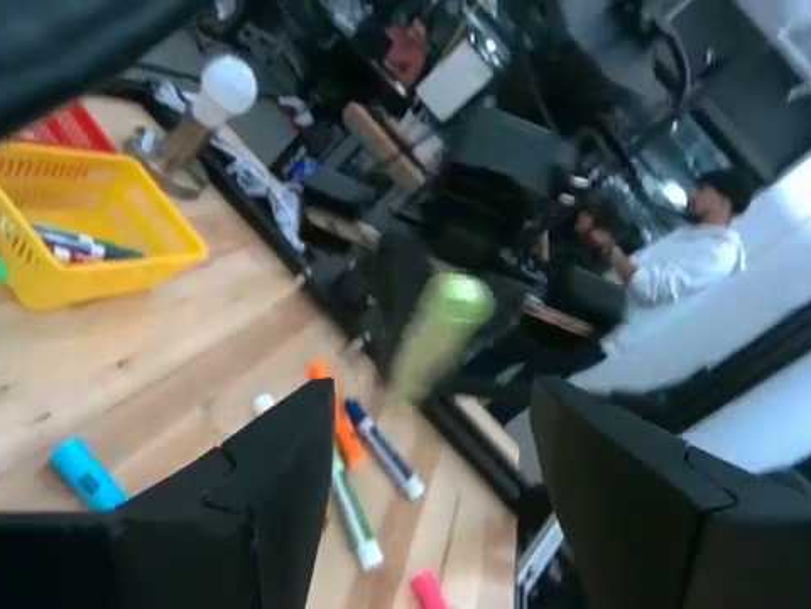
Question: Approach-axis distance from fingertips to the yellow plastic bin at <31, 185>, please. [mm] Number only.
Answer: 316

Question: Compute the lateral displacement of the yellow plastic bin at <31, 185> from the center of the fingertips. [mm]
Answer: 279 to the left

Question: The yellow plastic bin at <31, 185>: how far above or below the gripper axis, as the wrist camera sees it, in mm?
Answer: 4 up

